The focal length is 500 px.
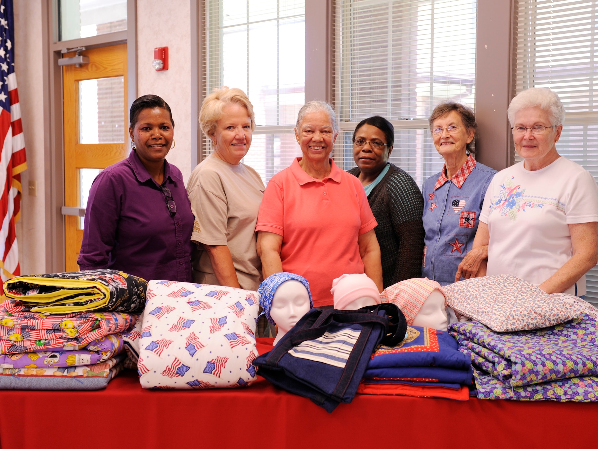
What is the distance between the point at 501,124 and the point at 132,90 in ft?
8.78

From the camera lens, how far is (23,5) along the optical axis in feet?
14.3

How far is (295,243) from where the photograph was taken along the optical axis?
188cm

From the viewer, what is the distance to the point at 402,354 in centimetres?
119

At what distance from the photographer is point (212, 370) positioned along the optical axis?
122 centimetres

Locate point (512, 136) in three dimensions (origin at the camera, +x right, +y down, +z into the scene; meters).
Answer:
(1.06, -0.44, 2.49)

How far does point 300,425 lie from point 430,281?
0.56 m

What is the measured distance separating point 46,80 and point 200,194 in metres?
3.11

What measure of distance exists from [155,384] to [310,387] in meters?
0.38

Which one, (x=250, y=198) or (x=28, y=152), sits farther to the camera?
(x=28, y=152)

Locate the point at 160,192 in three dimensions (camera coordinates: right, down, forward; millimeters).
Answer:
(-516, -121, 1895)

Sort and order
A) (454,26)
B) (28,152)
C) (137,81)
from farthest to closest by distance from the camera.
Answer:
(28,152)
(137,81)
(454,26)

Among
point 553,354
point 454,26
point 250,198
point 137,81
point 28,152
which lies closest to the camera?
point 553,354

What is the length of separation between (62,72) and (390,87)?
299cm

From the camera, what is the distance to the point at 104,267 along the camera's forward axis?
1.78m

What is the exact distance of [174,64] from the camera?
12.0ft

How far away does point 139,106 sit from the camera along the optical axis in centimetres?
192

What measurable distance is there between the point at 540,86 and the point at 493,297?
4.99 feet

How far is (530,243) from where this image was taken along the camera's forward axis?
68.6 inches

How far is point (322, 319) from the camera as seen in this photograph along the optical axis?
4.23ft

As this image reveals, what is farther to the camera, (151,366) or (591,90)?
(591,90)

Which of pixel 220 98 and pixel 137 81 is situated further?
pixel 137 81

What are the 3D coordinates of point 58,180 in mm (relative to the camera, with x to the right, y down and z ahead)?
(-2063, -376, 4368)
